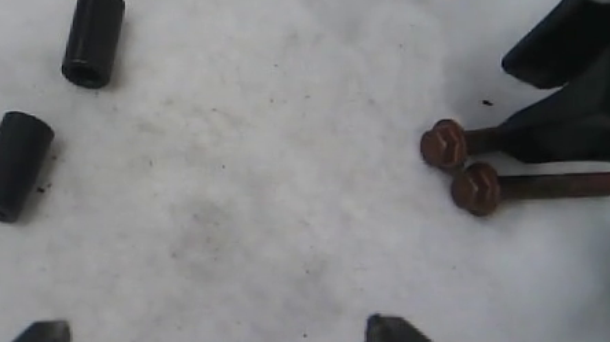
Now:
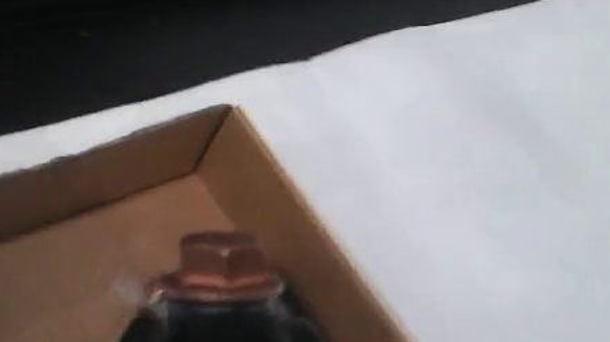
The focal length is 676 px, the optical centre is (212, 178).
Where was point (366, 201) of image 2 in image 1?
out of view
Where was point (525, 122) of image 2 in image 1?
out of view
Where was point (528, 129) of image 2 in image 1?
out of view
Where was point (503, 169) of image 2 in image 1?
out of view
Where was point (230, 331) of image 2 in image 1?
moved
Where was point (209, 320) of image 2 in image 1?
moved
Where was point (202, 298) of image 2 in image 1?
moved
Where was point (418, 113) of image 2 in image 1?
out of view
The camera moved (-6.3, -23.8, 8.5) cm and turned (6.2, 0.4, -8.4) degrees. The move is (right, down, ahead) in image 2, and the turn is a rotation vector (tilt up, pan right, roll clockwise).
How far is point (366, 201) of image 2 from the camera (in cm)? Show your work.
Same point in image 1: out of view, so can't triangulate
Depth by eye ≈ 30.1 cm
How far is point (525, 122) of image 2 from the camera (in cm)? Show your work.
Same point in image 1: out of view, so can't triangulate
Depth by eye ≈ 34.9 cm
